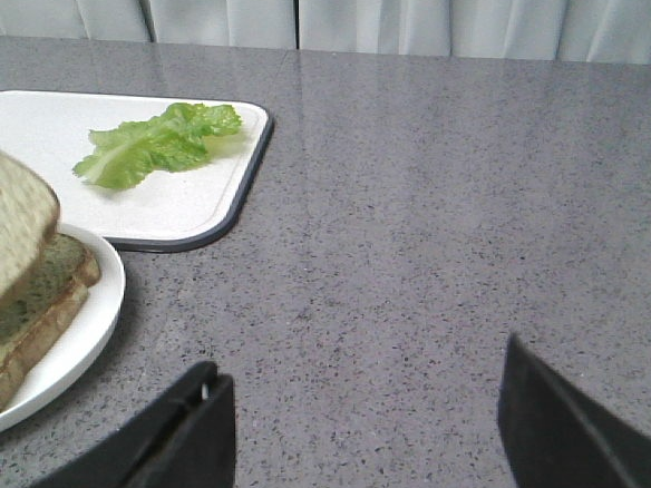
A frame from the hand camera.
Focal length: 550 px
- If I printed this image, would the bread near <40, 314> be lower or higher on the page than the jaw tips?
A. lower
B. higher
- B
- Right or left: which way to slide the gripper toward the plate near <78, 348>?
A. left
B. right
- A
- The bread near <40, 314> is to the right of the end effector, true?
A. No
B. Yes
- A
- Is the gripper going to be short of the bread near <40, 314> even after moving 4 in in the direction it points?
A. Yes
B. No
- A
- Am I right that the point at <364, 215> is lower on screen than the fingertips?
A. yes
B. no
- B
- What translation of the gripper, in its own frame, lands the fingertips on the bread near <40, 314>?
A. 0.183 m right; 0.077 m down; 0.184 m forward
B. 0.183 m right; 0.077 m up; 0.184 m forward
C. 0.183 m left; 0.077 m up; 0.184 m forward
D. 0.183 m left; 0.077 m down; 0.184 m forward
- D
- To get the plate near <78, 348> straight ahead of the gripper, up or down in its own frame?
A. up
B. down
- B
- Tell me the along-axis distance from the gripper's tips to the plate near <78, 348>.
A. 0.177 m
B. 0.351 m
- A
